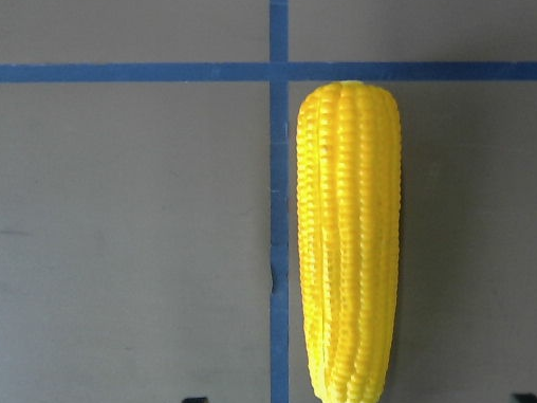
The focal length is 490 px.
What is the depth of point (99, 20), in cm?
25.9
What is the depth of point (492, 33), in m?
0.26
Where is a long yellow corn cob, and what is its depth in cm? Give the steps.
Position in the image: (348, 118)
Edge pixels: (300, 268), (396, 268)
Apparent size = 396 − 300 = 96 px
Actual size ≈ 4.7 cm
Distance = focal length × actual size / apparent size = 490 × 4.7 / 96 = 24.0 cm
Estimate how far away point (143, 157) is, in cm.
26.5
